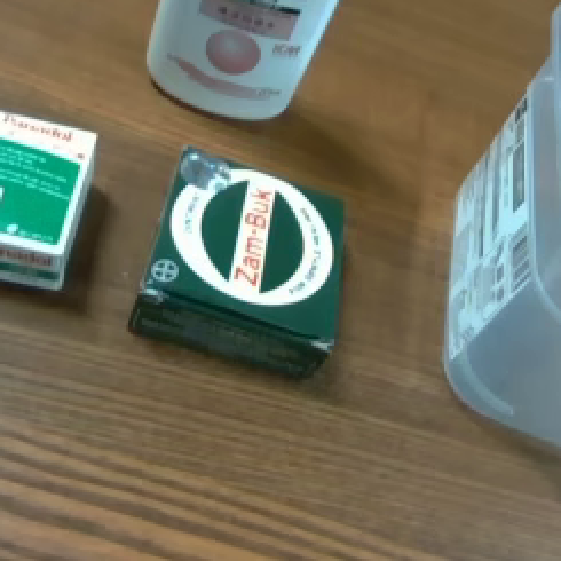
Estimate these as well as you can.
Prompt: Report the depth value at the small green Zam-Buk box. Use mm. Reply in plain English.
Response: The estimated depth of the small green Zam-Buk box from the camera is 230 mm.

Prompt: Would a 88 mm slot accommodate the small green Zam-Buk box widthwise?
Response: yep

